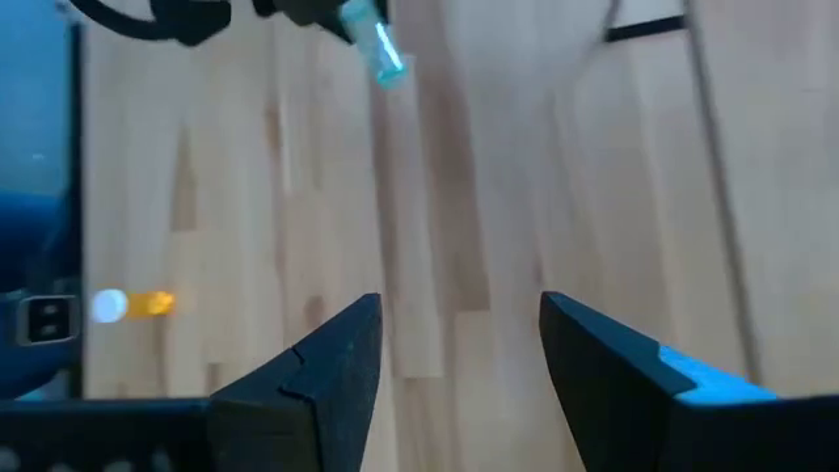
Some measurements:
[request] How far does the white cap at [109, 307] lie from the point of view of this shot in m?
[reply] 0.342 meters.
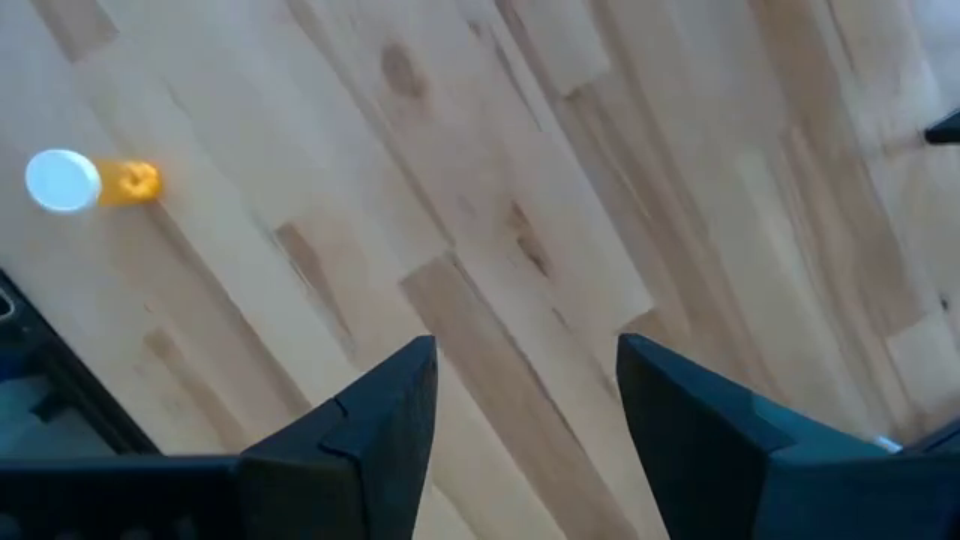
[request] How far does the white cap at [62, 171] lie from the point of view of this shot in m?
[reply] 0.209 meters.
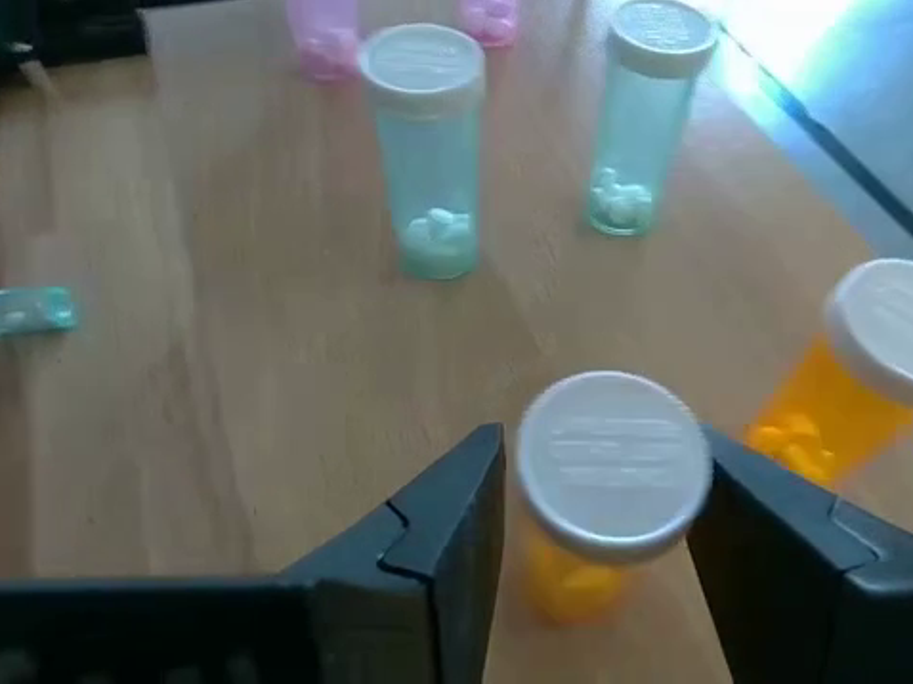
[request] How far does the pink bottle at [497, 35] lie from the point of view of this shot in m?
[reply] 0.236 meters.
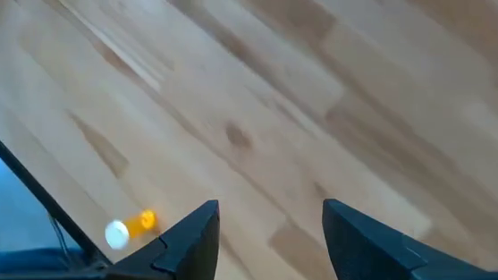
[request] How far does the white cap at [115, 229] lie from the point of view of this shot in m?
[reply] 0.306 meters.
